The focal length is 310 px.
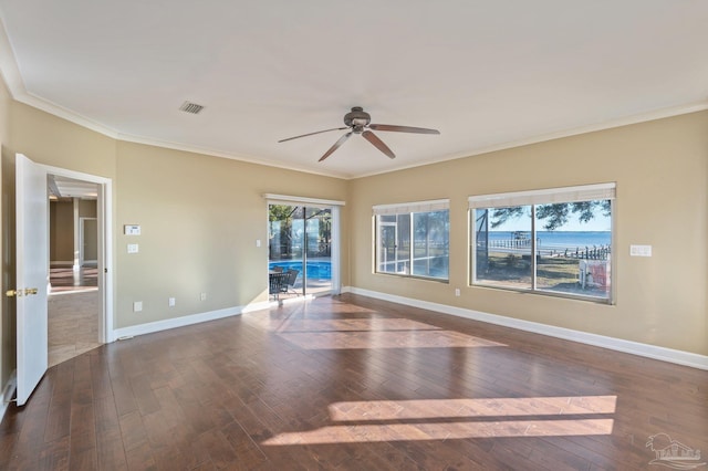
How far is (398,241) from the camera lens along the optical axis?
6633 mm

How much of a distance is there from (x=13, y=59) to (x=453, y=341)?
5.18m

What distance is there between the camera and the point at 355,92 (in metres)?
2.98

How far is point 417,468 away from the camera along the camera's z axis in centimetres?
196

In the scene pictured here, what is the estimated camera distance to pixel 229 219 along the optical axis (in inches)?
213

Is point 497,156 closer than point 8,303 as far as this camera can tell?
No

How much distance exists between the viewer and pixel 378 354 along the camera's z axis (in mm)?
3756

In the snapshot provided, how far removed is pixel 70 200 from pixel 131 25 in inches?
539

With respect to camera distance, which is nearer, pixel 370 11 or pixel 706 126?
pixel 370 11

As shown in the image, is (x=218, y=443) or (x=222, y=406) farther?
(x=222, y=406)

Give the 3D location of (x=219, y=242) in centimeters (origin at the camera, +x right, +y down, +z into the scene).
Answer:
(-228, 12, 528)

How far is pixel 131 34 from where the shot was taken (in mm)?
2133

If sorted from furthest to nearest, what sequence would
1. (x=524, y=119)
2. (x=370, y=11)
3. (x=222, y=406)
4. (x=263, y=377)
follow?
(x=524, y=119) → (x=263, y=377) → (x=222, y=406) → (x=370, y=11)

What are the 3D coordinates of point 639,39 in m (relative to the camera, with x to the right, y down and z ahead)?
(2.01, -1.38, 2.19)

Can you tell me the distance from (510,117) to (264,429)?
4.04m

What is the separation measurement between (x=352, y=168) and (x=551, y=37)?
452 centimetres

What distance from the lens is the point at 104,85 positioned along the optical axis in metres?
2.88

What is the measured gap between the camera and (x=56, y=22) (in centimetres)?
202

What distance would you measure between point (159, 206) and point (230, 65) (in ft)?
9.76

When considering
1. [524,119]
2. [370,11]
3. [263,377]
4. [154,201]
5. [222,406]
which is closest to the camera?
[370,11]

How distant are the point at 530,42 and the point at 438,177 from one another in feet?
11.4

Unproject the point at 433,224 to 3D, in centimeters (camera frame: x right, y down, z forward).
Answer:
(151, -20, 595)

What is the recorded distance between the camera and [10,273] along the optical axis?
2.89m
